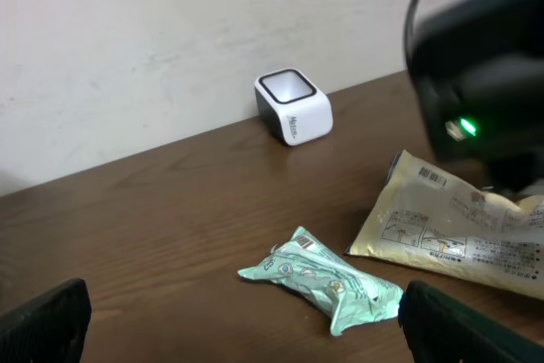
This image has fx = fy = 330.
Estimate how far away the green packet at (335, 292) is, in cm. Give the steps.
Actual size ≈ 9.9 cm
Endpoints: (272, 253), (381, 320)
Size in the image = √((381 − 272)² + (320 − 253)²) = 128 px
Distance from the camera = focal length × actual size ÷ size in the image = 330 × 9.9 ÷ 128 = 25.5 cm
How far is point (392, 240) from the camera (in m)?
0.30
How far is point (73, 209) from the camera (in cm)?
46.0
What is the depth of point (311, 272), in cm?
25.6
